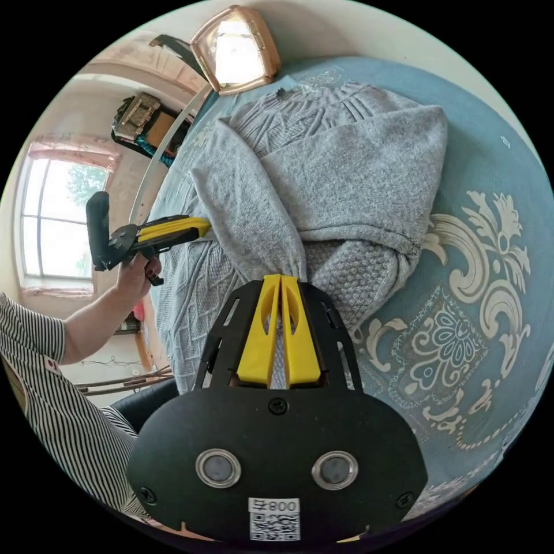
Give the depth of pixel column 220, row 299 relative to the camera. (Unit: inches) 12.0 in
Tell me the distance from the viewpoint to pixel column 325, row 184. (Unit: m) 0.191 m
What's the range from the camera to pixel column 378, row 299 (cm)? 15.4 cm
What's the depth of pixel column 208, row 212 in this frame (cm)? 29.9 cm
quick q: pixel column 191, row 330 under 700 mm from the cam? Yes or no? Yes
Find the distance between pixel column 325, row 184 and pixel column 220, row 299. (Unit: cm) 26.7 cm
